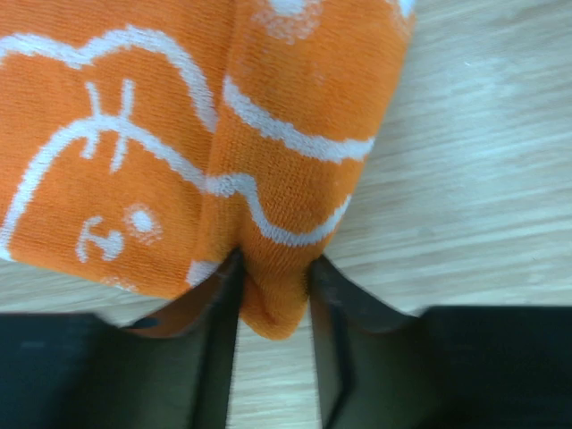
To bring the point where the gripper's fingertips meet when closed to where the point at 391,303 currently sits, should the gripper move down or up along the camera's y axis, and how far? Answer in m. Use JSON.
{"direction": "down", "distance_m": 0.021}

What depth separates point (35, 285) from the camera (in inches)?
6.93

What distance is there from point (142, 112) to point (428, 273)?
130 mm

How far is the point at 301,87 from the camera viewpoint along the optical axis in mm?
105

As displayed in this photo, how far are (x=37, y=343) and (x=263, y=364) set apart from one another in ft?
0.522

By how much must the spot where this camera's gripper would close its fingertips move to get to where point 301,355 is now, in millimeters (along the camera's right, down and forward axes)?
(11, 51, 24)

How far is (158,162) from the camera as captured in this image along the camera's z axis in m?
0.128

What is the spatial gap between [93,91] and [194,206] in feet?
0.175

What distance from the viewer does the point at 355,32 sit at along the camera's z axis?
0.101 m

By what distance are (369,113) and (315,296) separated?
2.34 inches

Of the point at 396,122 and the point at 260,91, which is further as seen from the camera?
the point at 396,122

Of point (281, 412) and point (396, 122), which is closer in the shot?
point (396, 122)

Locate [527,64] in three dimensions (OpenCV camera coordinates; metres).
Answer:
(0.083, -0.052, 0.120)

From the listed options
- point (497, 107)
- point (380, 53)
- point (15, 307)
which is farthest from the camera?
point (15, 307)

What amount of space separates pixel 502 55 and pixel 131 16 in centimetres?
12.5

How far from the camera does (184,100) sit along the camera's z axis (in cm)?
11.9

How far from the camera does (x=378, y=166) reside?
0.450ft

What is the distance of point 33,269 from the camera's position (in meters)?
0.173

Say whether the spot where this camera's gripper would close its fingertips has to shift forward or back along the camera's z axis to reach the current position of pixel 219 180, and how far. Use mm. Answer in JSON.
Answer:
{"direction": "back", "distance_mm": 28}

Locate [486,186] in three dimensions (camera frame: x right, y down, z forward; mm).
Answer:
(78, -12, 135)

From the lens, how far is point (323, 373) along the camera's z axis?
0.300ft

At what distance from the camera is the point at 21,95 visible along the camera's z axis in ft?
0.414

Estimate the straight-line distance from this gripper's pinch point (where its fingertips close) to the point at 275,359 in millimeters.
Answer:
60

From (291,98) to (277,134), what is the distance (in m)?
0.012

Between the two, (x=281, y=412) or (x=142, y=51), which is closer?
(x=142, y=51)

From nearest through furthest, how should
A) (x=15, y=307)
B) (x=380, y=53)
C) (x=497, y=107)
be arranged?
(x=380, y=53), (x=497, y=107), (x=15, y=307)

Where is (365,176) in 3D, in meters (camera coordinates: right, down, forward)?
(0.031, -0.016, 0.139)
